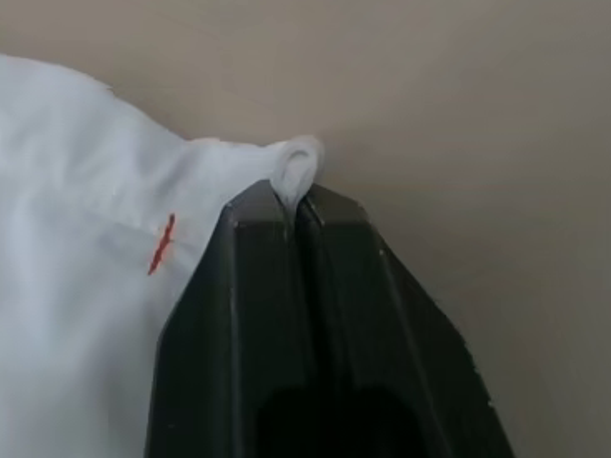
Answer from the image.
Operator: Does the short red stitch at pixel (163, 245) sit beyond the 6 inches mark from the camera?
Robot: nope
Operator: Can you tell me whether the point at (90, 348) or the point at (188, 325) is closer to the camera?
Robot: point at (188, 325)
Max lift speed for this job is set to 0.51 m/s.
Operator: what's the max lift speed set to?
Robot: 0.51 m/s
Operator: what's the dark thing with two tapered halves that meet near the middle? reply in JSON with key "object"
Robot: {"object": "gripper fingers"}
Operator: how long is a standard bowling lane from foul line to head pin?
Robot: It's 60 feet, or about 18.3 metres.
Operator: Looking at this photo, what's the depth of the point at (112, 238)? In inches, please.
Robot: 3.8
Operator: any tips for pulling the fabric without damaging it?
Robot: Keep a light but firm grip on the edge and move slowly so the fabric doesn't slip or tear.
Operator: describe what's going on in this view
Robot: A dark two-finger gripper is pinching a white cloth by its edge, with a bit of the material looped up at the fingertips. The cloth spreads out on the left and has a small red mark on it. The background is a plain beige-brown surface.
